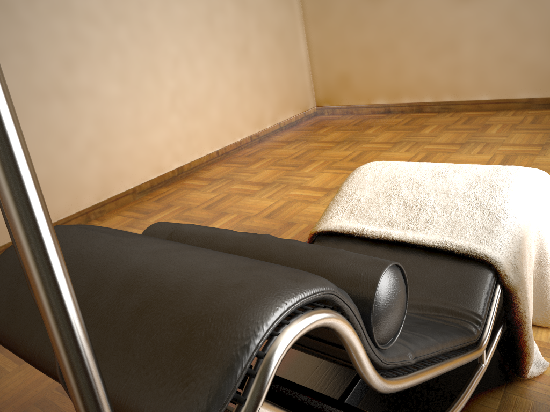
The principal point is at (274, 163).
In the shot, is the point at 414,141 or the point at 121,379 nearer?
the point at 121,379

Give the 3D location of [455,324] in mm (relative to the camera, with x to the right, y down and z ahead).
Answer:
(422, 379, 1111)

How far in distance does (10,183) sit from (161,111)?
3.51 m

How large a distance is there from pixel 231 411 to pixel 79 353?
0.97 m

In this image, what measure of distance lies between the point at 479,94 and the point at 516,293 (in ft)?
11.4

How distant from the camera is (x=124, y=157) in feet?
11.4

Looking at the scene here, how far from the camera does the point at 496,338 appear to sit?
47.5 inches

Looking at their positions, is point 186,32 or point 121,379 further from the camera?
point 186,32

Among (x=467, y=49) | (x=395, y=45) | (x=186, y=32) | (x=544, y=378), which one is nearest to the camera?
(x=544, y=378)

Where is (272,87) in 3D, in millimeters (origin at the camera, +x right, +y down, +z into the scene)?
(-24, -771, 4793)

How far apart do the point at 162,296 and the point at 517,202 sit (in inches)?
45.1

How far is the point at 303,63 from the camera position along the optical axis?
5200 millimetres

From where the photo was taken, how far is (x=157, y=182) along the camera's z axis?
3.70 meters

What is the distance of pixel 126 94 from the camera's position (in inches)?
136

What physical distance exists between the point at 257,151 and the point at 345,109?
1.38 metres

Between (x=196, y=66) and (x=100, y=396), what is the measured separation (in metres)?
3.79

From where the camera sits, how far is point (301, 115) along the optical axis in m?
5.20

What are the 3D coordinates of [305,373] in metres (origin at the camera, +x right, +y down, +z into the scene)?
(0.10, 0.67, 1.51)

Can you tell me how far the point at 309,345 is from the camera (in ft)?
2.34

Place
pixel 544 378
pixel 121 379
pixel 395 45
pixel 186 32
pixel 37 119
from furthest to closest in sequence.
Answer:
pixel 395 45 > pixel 186 32 > pixel 37 119 > pixel 544 378 > pixel 121 379

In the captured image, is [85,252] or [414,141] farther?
[414,141]

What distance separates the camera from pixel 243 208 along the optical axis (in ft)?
9.84

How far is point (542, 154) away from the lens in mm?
3019
